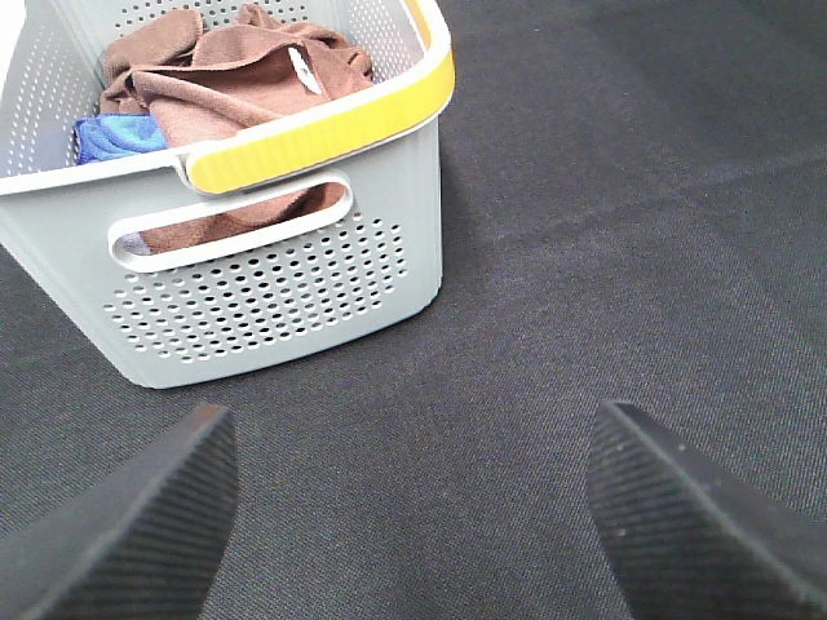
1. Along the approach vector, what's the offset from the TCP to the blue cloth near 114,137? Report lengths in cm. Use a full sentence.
In the pointing direction, the distance still to close between the jaws and the blue cloth near 114,137 is 39.0 cm.
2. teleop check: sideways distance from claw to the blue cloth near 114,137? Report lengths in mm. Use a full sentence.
Compared with the fingertips, the blue cloth near 114,137 sits off to the side by 217 mm left.
